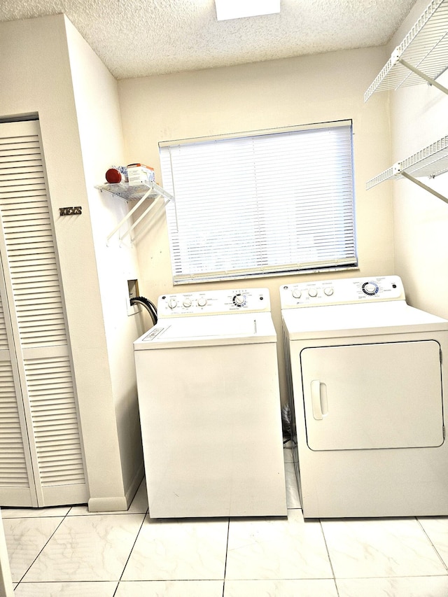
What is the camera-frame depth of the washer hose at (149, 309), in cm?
253.5
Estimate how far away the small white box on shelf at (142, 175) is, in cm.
208.4
